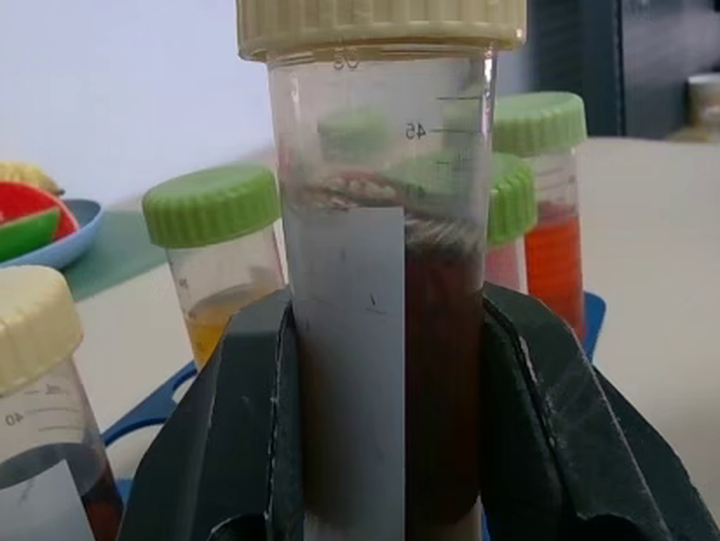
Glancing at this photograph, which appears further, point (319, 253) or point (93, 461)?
point (93, 461)

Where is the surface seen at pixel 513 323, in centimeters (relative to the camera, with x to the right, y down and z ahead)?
(1.7, 0.6, 7.9)

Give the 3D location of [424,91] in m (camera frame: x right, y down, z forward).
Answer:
(0.007, -0.019, 0.072)

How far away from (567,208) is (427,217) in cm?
13.7

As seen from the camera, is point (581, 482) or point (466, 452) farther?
point (466, 452)

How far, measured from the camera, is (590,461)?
63 mm

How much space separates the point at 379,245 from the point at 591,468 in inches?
1.17

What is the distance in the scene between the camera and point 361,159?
0.073 m

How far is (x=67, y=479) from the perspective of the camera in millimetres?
127

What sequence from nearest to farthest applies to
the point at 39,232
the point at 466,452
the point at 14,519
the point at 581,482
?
the point at 581,482
the point at 466,452
the point at 14,519
the point at 39,232

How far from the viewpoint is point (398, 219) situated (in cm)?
7.4

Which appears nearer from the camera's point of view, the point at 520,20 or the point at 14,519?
the point at 520,20

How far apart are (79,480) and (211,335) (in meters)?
0.054

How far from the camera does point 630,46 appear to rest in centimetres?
107.7

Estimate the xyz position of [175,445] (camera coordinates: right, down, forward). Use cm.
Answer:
(-1.8, 1.7, 6.6)

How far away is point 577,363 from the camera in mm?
73

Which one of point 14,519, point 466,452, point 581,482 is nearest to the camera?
point 581,482

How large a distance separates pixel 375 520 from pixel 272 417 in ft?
0.079

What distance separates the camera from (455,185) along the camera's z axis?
0.075 meters

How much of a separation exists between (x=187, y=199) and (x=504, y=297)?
10.1 centimetres

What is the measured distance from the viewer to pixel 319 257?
7.7 centimetres

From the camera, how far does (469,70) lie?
7.4cm

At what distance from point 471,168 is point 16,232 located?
1.477ft
